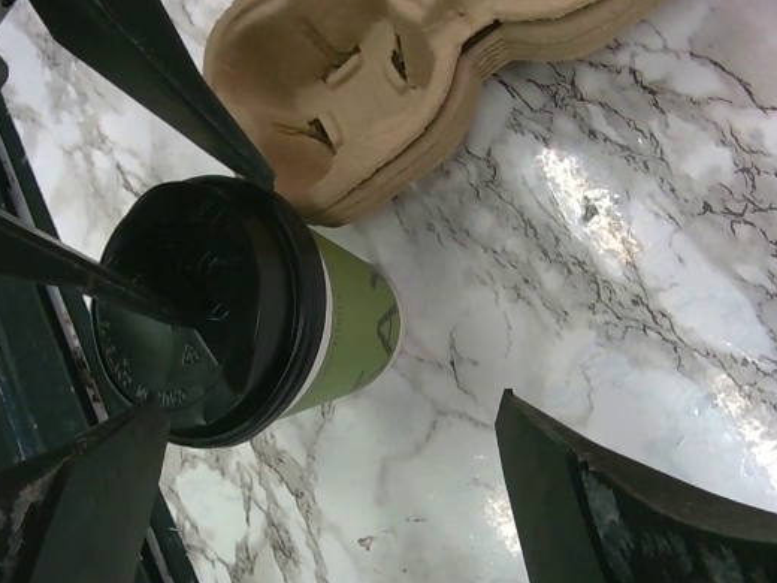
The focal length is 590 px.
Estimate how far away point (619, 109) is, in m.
0.243
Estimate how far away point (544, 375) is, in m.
0.253
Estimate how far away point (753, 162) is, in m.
0.222
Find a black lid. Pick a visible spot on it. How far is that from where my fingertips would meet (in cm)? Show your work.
Where the fingertips would meet: pixel (329, 415), depth ≈ 14.9 cm
Black lid: pixel (215, 244), depth ≈ 17.7 cm
Ahead = object depth - fingertip depth = 17.7 - 14.9 = 2.8 cm
Right of the fingertips ≈ -3.5 cm
Down from the fingertips ≈ -4.8 cm
Total distance = √(ahead² + right² + down²) = √(2.8² + (-3.5)² + (-4.8)²) = 6.6 cm
